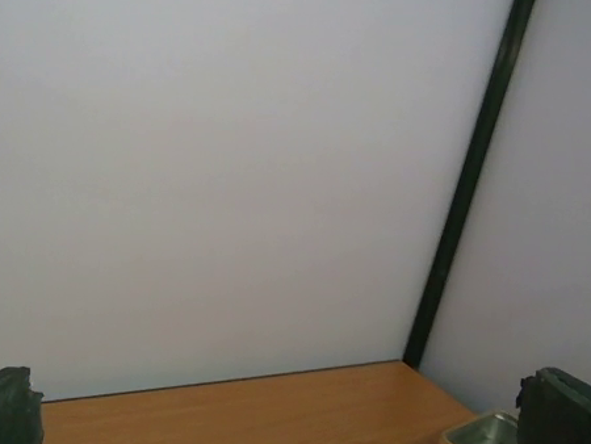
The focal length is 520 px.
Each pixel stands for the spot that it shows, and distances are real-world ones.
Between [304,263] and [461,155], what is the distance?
392 millimetres

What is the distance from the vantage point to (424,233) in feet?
3.362

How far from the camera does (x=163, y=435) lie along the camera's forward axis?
655 millimetres

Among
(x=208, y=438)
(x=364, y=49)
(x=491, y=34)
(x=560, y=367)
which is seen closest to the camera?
(x=208, y=438)

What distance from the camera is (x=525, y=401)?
9.5 cm

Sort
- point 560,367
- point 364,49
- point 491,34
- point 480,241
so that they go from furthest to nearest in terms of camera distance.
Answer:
point 480,241, point 491,34, point 560,367, point 364,49

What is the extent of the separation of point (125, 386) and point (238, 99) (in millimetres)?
453

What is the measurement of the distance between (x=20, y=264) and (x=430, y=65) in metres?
0.710

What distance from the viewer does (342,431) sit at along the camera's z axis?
0.766m

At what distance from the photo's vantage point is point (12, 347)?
25.38 inches

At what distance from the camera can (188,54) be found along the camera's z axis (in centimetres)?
65.3

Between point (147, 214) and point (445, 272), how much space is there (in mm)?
632

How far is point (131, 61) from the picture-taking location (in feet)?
2.024

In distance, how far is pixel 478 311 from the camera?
1004 mm

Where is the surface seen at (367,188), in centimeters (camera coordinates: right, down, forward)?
(12.4, -5.8, 90.3)

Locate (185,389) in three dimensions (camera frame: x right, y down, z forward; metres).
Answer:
(-0.165, 0.252, 0.768)

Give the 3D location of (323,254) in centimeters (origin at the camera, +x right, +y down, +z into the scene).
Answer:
(4.8, 5.5, 89.4)

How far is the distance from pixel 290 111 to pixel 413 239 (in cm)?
39.3

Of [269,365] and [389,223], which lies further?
[389,223]

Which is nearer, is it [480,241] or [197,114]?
[197,114]

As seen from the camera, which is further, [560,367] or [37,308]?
[560,367]

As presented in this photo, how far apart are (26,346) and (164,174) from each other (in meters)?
0.288

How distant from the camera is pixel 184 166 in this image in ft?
2.299
